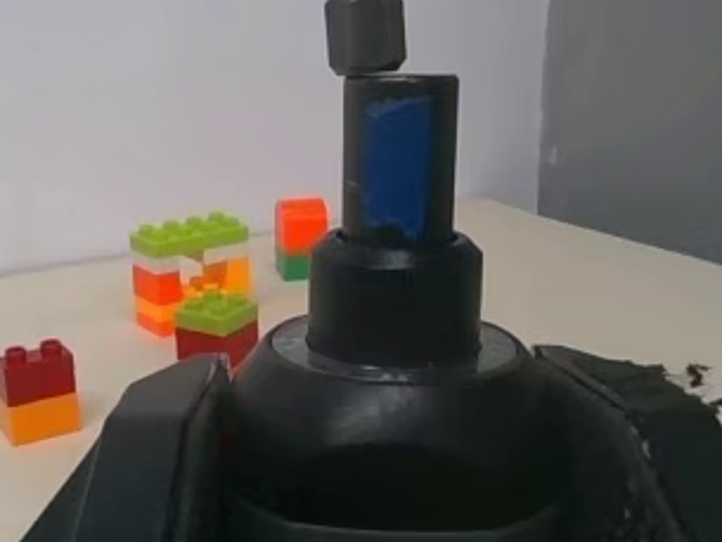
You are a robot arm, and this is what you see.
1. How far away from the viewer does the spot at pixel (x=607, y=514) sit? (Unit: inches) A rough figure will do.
3 in.
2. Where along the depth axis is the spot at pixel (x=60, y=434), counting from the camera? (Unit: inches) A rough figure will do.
16 in.
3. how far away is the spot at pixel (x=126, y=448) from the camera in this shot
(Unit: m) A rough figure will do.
0.08 m.
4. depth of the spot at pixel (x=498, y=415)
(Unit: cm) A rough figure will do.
8 cm.
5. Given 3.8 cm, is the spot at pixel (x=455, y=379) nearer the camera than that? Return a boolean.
False
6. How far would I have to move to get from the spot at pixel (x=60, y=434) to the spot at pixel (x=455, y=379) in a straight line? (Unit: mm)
350 mm.
